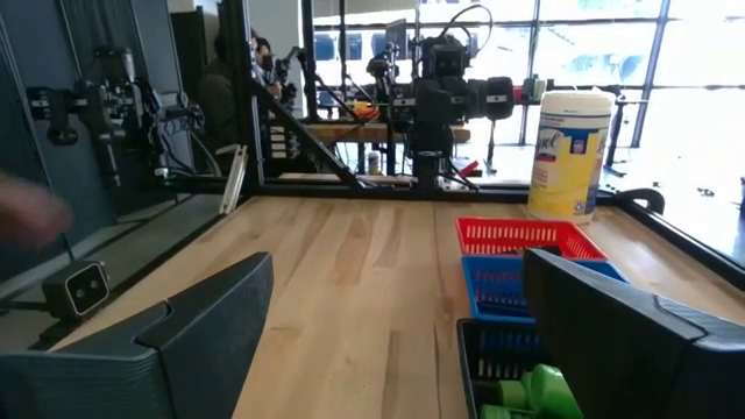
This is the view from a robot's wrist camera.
Tell me the gap between the fingertips and the black basket at (503, 349). Use m. Just the number.
0.242
